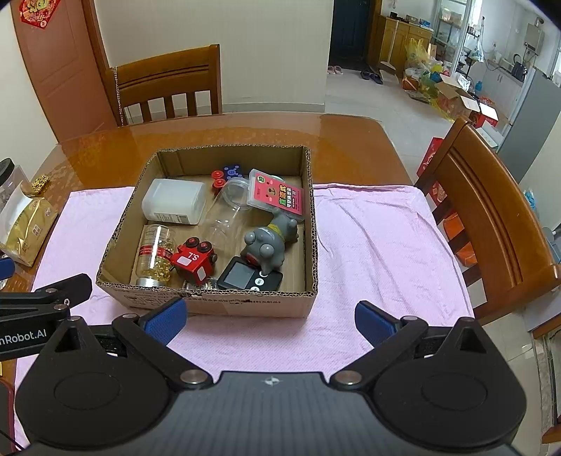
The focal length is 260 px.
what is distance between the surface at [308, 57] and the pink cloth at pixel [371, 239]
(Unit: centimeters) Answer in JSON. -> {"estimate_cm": 184.9}
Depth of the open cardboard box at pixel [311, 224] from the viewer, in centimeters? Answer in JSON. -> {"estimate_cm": 29.1}
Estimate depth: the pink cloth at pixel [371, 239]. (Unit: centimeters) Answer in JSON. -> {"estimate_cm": 36.4}
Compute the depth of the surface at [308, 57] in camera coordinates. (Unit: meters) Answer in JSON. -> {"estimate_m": 1.593}
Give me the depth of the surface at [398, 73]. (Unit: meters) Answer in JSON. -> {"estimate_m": 2.655}
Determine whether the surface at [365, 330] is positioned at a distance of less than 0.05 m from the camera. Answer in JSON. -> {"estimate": false}
